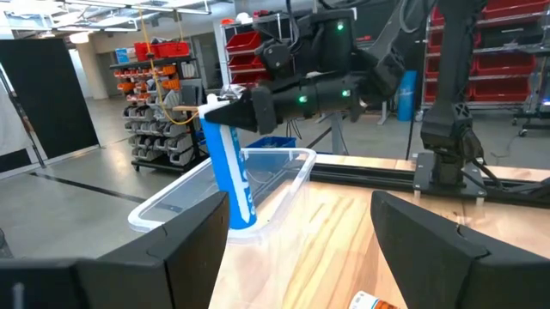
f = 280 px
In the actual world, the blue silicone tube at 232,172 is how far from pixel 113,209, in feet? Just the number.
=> 8.4
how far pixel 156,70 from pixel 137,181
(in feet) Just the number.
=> 4.0
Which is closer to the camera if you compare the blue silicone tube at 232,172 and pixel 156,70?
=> blue silicone tube at 232,172
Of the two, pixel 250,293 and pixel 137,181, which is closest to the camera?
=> pixel 250,293
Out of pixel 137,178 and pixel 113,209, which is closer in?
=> pixel 113,209
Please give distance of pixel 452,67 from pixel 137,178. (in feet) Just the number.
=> 10.7
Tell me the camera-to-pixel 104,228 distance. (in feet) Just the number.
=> 7.2
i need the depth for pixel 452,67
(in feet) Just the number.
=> 1.6
